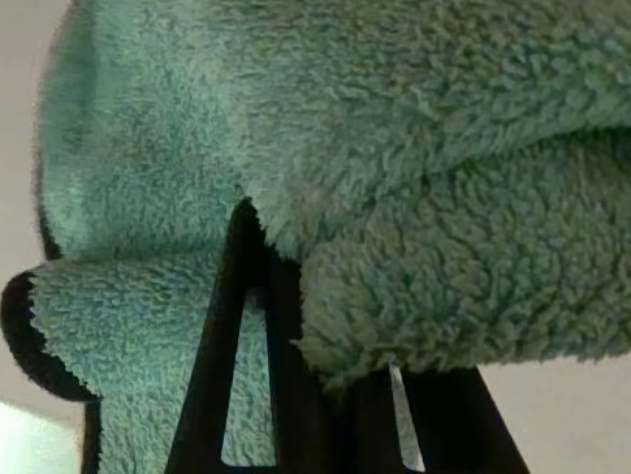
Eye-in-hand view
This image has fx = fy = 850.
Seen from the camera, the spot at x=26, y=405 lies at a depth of 36 centimetres.
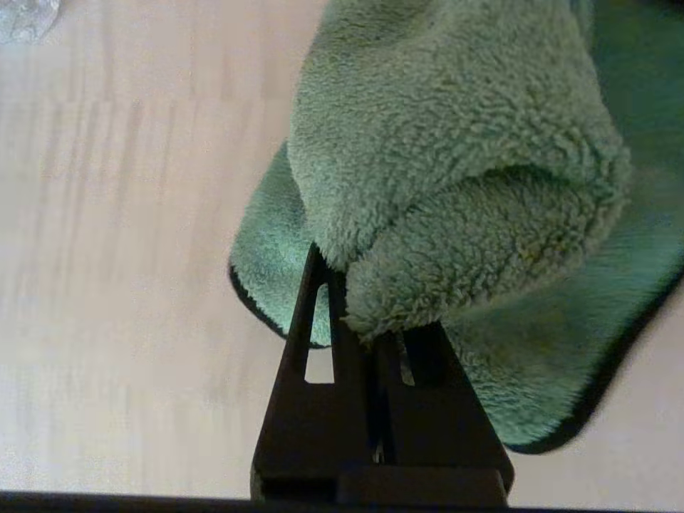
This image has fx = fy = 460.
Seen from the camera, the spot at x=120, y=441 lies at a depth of 21 centimetres.
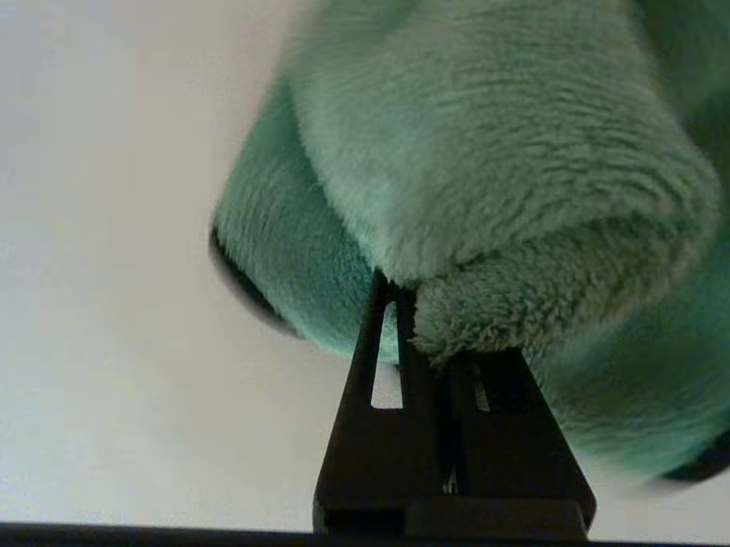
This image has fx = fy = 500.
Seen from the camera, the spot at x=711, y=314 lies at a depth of 13 centimetres.
